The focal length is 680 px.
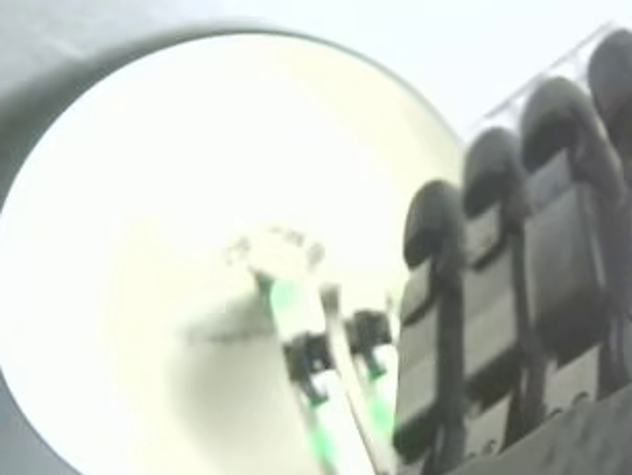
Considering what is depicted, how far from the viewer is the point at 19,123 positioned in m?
0.242

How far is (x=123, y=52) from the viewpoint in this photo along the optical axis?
0.238m

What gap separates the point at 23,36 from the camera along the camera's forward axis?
0.717 ft

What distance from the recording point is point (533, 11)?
0.315m

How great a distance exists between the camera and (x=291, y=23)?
0.259 meters

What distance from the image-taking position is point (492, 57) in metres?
0.329

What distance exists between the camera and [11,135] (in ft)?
0.799

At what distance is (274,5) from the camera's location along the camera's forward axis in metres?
0.249

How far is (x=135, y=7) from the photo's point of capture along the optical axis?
227 millimetres
